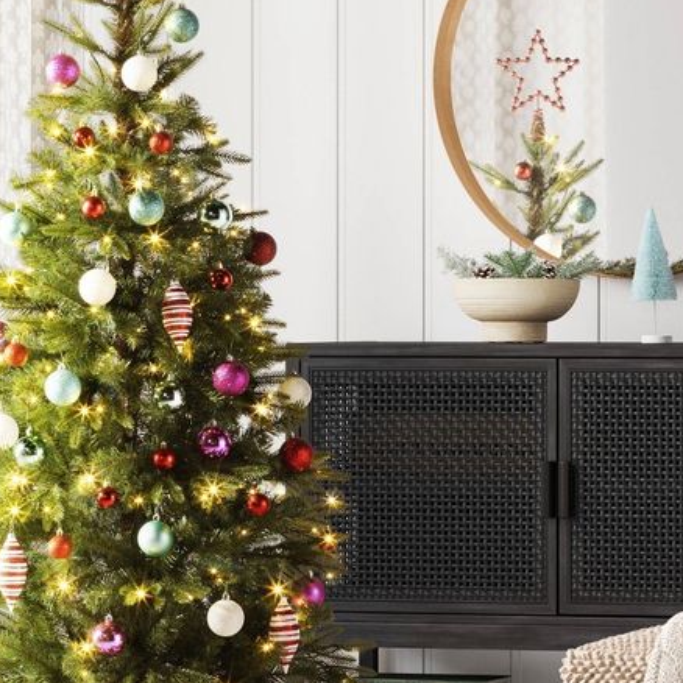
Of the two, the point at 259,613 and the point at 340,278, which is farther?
the point at 340,278

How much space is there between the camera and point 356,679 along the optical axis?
6122 mm

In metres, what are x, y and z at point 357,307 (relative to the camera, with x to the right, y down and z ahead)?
(0.03, -0.07, 7.14)

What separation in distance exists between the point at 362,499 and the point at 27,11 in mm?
1244

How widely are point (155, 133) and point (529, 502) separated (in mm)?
980

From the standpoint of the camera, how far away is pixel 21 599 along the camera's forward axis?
5788 millimetres

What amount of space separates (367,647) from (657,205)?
3.66 ft

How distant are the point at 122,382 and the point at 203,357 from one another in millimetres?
190

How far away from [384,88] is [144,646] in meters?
1.73

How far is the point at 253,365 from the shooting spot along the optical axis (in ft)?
19.6

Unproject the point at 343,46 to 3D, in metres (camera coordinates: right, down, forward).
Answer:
(0.00, -0.61, 7.19)

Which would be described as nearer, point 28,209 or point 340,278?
point 28,209

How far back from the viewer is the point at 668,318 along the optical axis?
6.83 meters

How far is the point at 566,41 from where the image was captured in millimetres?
6880

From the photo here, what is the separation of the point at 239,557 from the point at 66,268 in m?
0.57

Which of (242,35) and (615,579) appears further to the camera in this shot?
(242,35)

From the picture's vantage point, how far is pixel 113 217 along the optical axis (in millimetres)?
5847

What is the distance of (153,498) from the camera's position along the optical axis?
5.75m

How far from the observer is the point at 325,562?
6.04m

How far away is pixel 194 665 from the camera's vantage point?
229 inches

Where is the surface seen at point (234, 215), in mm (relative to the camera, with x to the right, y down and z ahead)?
(-184, -216, 5945)
